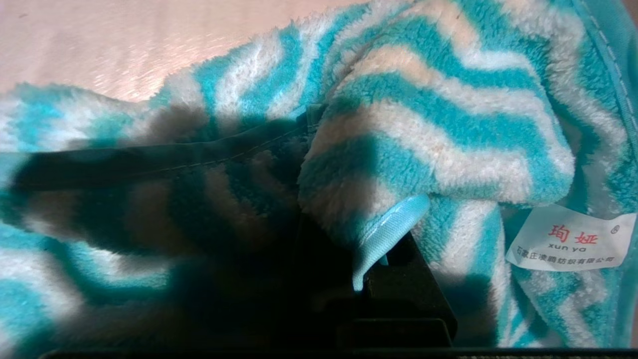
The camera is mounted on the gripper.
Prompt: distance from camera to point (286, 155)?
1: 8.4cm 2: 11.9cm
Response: 2

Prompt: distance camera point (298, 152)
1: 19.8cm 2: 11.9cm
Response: 2

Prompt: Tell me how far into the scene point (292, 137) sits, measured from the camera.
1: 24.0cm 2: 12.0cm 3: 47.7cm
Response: 2

